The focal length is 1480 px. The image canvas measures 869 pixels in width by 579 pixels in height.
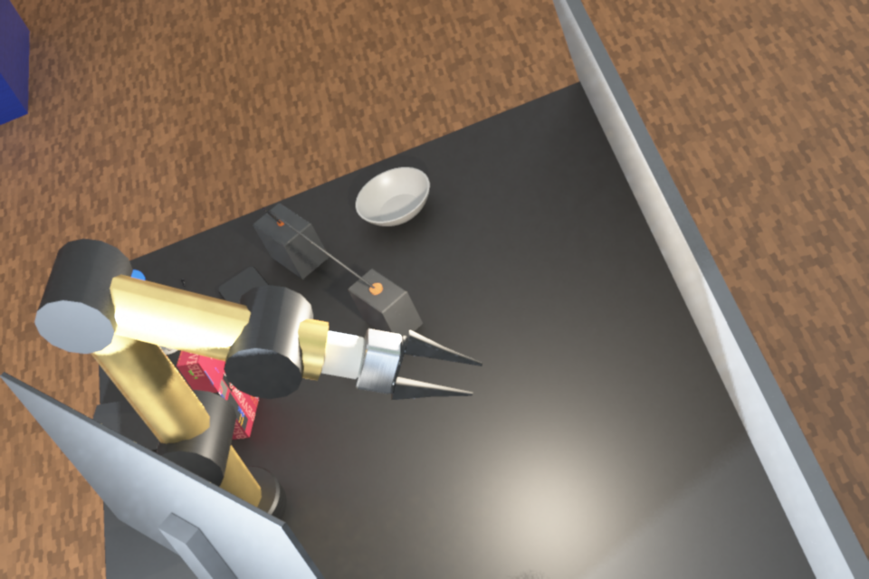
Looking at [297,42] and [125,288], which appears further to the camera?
[297,42]

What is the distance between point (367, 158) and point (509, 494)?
2238 millimetres

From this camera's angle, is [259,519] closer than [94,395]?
Yes

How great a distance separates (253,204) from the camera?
4.234 m

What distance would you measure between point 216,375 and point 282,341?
0.425 meters

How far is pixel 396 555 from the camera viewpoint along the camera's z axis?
6.833ft

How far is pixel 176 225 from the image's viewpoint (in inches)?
168.69

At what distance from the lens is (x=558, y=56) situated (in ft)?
13.908

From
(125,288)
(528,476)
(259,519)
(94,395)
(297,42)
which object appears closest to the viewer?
(259,519)

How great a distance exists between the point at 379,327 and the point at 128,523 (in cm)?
51.2

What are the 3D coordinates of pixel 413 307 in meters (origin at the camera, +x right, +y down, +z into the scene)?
(-0.034, 0.028, 2.347)

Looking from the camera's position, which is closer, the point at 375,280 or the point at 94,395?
the point at 375,280

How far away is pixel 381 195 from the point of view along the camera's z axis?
261.3 centimetres

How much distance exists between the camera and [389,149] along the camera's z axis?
4201 mm

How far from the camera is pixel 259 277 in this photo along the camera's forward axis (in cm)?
257.8

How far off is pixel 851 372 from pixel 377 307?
1.296 metres

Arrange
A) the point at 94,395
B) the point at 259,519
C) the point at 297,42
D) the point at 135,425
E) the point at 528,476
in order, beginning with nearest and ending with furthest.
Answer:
the point at 259,519, the point at 528,476, the point at 135,425, the point at 94,395, the point at 297,42

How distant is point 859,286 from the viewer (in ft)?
10.857

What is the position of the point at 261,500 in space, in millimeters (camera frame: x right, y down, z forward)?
(-256, 312, 2187)

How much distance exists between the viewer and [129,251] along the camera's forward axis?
4.276 m

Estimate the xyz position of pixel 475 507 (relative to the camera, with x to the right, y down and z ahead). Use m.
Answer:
(0.058, 0.308, 2.094)

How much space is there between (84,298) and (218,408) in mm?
336

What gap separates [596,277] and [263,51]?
267.8 cm
